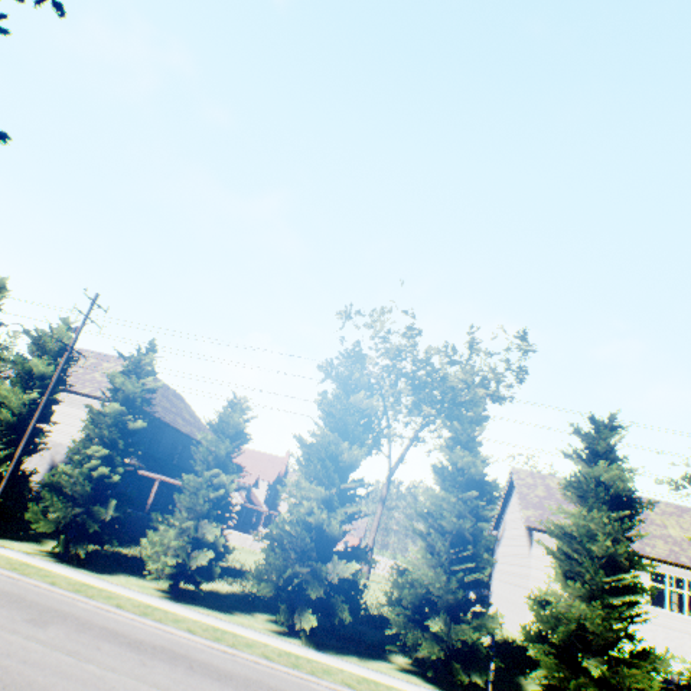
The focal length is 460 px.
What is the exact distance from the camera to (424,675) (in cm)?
1792

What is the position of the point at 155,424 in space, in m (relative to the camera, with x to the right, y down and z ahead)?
(-13.71, 5.76, 32.30)

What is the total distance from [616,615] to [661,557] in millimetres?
12952

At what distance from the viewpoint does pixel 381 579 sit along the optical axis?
136 feet

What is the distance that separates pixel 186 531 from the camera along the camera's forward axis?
64.5 ft

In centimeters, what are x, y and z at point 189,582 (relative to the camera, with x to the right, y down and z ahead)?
(-704, 1066, 2018)

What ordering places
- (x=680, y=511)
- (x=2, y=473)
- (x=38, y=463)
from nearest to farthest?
(x=2, y=473) < (x=38, y=463) < (x=680, y=511)

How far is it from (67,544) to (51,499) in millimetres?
2268

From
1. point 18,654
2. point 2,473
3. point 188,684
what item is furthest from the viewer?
point 2,473

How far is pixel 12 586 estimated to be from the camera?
46.9 ft

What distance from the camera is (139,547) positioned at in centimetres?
2502

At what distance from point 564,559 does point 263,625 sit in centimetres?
1226

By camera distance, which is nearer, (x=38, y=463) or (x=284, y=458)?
(x=38, y=463)

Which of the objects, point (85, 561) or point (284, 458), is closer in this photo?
point (85, 561)

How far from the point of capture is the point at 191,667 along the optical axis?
1187 cm

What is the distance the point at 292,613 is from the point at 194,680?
7.20 m

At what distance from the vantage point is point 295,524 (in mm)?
18822

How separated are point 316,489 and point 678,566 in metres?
21.8

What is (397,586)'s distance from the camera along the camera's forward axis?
18.2 metres

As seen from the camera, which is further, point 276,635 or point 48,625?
point 276,635

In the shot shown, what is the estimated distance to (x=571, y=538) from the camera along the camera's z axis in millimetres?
19092

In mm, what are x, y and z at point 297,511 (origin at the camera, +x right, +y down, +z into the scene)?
(-1990, 6803, 18591)

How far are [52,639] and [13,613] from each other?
6.40 ft
